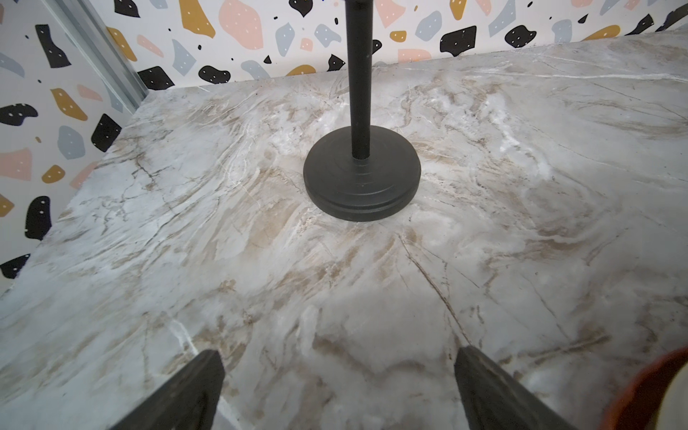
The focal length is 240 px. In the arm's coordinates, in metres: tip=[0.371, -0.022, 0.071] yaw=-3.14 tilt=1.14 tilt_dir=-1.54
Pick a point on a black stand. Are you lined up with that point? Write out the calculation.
Black stand: at (361, 178)
Going straight down, the gripper lands at: (346, 382)
Offset right in the image ~ 0.016 m
Offset up in the image ~ 0.141 m
Image right, in the arm's axes = (cos(yaw), sin(yaw)) = (cos(-3.14), sin(-3.14)) = (-1.000, -0.002)
Image up, in the arm's axes = (-sin(yaw), cos(yaw)) = (0.002, -1.000)
Move = offset right * image right + offset up * image up = 0.016 * (-1.000, -0.002) + 0.141 * (0.002, -1.000) = (-0.016, -0.141) m
New position = tip + move = (0.371, -0.022) + (-0.016, -0.141) = (0.355, -0.163) m
Distance to move = sqrt((-0.016)**2 + (-0.141)**2) = 0.142 m
Lined up (within 0.02 m)? 0.142 >= 0.02, so no
